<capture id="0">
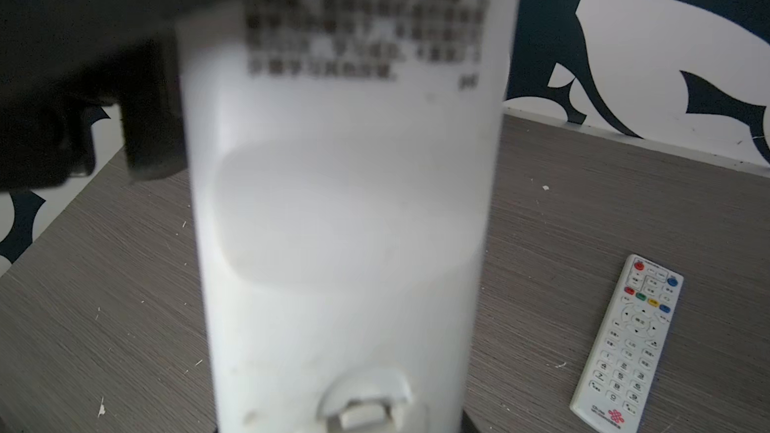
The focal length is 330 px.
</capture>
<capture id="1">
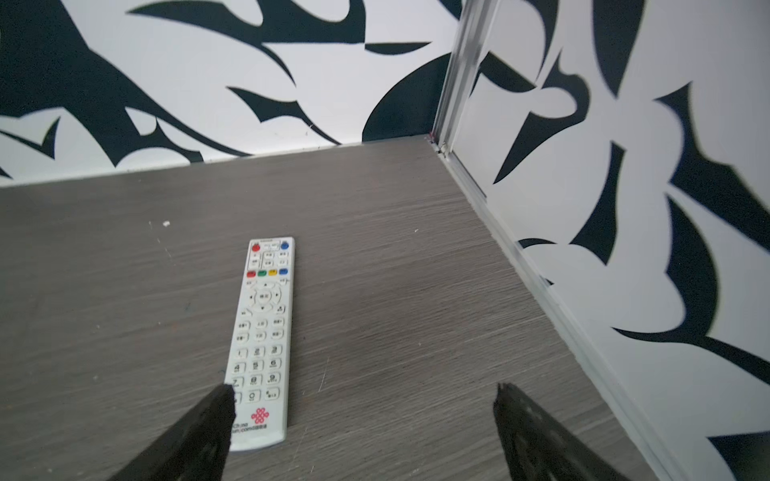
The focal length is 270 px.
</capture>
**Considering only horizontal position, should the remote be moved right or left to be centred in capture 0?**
Left.

